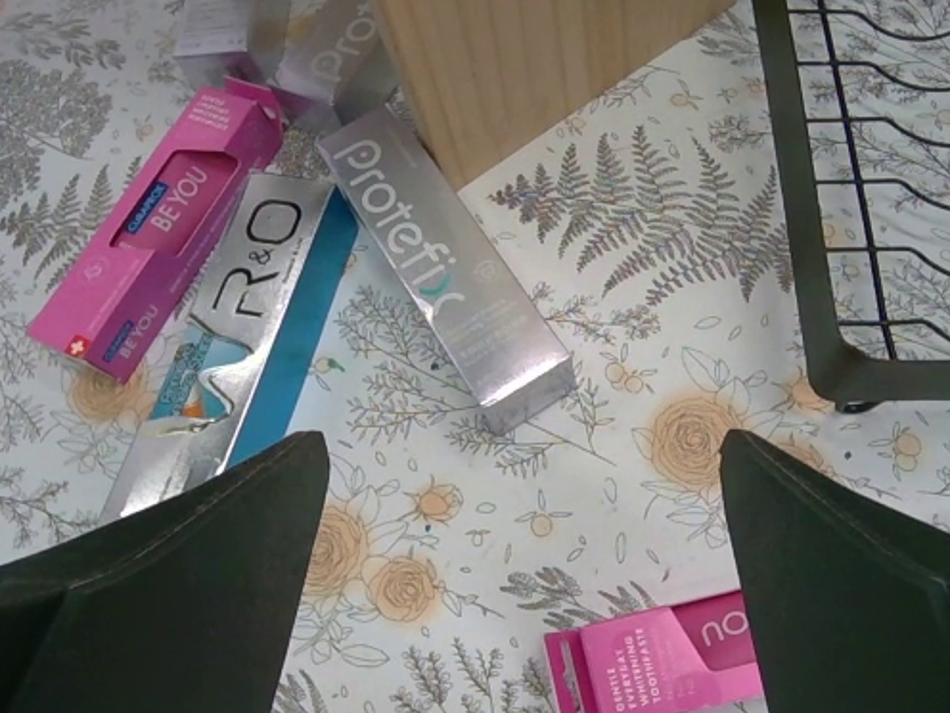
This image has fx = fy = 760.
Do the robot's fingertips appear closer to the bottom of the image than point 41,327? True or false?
True.

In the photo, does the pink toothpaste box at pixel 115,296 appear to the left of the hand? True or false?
True.

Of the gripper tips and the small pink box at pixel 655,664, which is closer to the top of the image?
The gripper tips are nearer the top of the image than the small pink box at pixel 655,664.

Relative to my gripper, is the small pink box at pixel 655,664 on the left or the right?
My answer: right.

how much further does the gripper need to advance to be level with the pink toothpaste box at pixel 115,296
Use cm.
That'd be 16.7 cm.

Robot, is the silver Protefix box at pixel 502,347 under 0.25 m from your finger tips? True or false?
True.

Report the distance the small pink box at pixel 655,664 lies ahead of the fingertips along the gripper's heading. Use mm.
6 mm along the approach axis.

